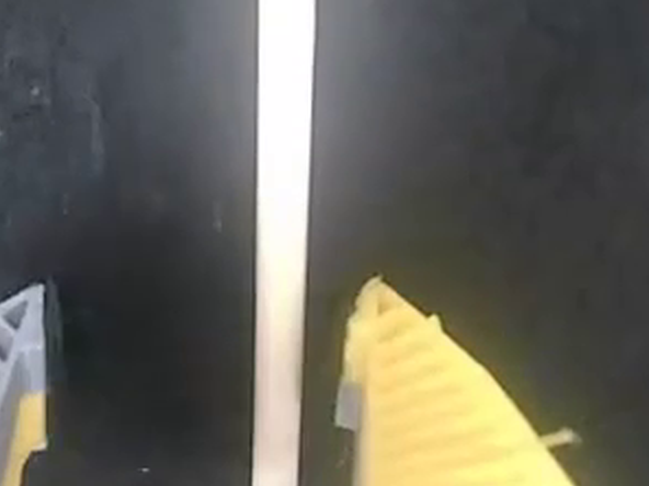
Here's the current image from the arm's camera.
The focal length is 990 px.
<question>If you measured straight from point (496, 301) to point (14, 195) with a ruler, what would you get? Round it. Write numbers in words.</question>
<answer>Six centimetres.</answer>
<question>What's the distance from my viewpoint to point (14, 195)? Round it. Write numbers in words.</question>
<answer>Eleven centimetres.</answer>
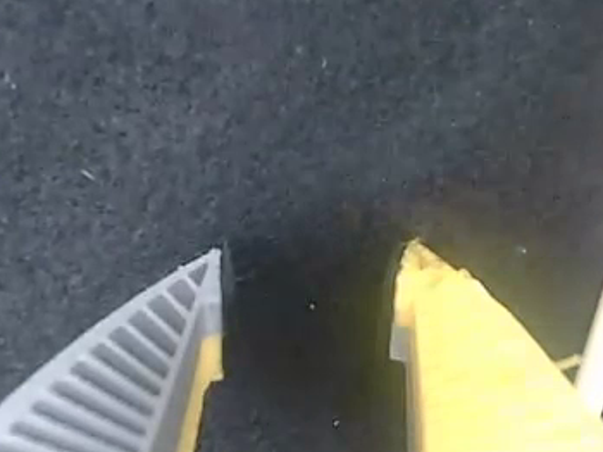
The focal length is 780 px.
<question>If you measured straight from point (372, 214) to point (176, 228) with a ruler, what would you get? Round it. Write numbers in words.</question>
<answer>Three centimetres.</answer>
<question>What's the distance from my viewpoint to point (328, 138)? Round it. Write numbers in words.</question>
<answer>Twelve centimetres.</answer>
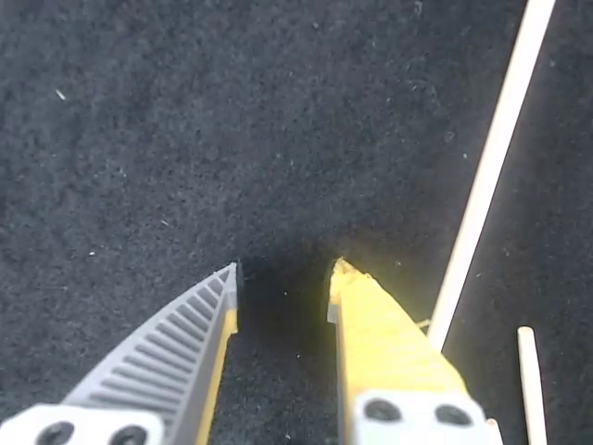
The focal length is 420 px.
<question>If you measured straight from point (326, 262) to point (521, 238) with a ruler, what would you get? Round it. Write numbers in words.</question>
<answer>Six centimetres.</answer>
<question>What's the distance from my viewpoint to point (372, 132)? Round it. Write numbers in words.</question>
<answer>Twelve centimetres.</answer>
